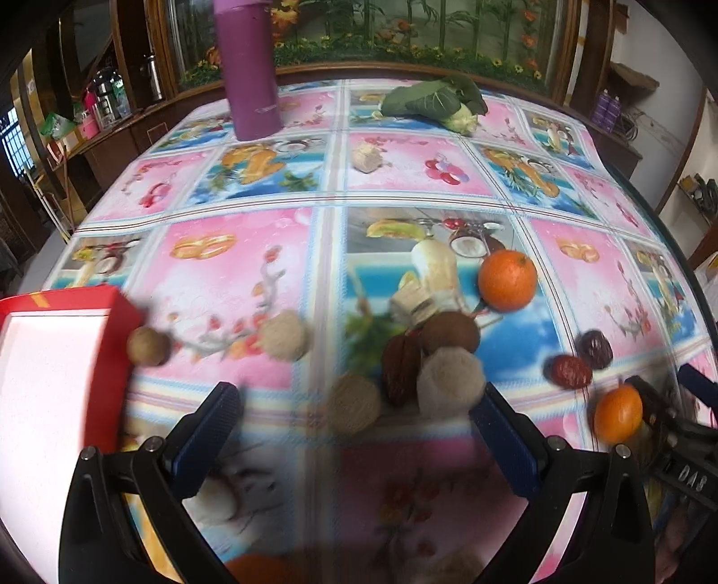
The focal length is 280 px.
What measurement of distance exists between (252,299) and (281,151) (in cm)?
18.6

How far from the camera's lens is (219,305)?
0.14 meters

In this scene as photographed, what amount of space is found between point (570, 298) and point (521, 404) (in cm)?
8.7

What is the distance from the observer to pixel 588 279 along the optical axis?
6.01 inches

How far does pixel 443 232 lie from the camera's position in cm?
17.0

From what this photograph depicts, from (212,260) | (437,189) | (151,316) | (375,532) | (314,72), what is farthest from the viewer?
(314,72)

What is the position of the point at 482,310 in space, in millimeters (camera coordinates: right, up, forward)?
(68, -3, 139)

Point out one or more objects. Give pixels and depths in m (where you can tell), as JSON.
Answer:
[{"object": "purple flask", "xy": [251, 71]}, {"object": "small orange", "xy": [617, 413]}, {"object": "leafy vegetable", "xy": [430, 103], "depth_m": 0.268}, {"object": "red box", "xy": [107, 309]}, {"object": "small brown fruit", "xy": [148, 346], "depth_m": 0.109}, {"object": "brown round fruit", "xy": [451, 332], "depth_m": 0.109}]

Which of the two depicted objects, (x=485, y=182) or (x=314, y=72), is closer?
(x=485, y=182)

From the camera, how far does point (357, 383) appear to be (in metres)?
0.10

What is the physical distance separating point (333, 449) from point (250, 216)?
16.1 centimetres

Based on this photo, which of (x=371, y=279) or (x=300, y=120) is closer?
(x=371, y=279)

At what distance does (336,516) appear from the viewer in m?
0.09

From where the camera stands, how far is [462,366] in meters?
0.10

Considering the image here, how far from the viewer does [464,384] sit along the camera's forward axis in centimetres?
9.1

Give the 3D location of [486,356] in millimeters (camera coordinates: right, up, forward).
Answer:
(64, -26, 124)

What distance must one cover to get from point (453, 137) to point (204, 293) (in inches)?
12.27

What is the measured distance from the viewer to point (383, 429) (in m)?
0.11
